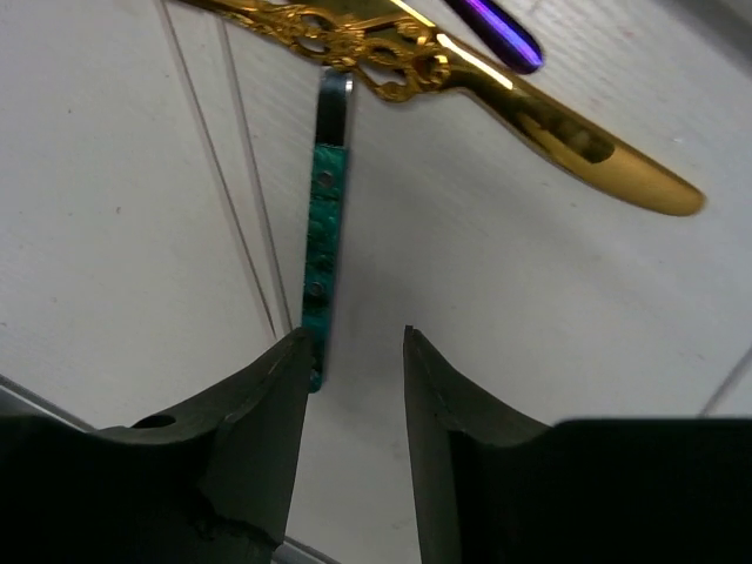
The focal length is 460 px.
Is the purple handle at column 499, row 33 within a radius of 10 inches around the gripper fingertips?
Yes.

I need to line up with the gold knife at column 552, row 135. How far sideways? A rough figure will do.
Estimate: 0.07 metres to the right.

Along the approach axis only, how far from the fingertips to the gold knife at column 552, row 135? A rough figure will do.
Roughly 0.06 metres ahead of the tips.

